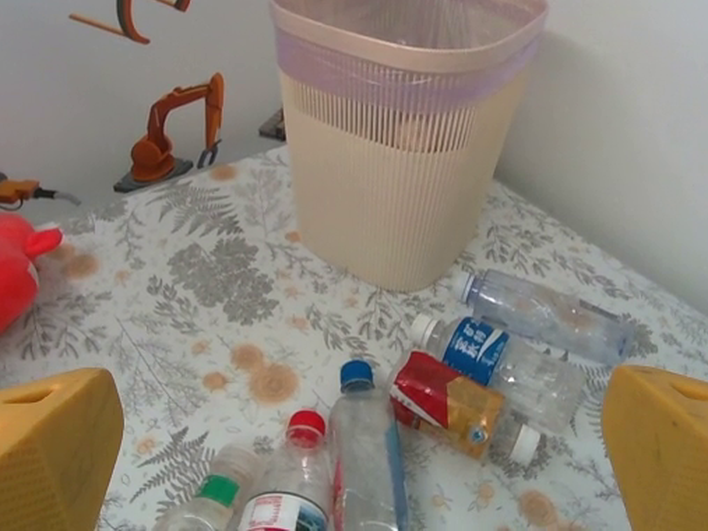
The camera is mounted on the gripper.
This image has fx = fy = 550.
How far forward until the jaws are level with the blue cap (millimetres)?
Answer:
Approx. 309 millimeters
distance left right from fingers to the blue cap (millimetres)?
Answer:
4 millimeters left
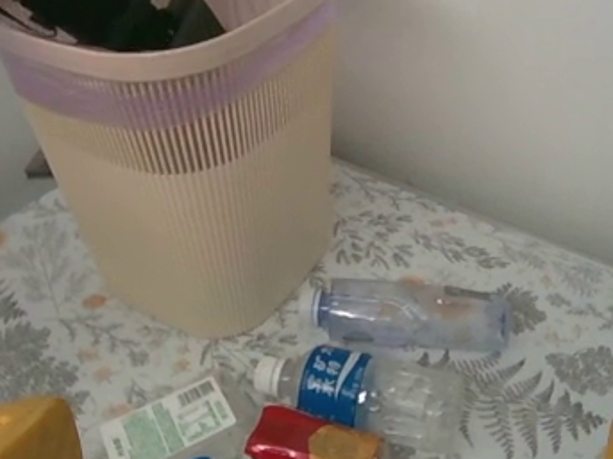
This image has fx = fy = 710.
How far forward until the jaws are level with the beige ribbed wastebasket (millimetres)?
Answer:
Approx. 400 millimeters
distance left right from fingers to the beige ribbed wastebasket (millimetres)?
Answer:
111 millimeters left
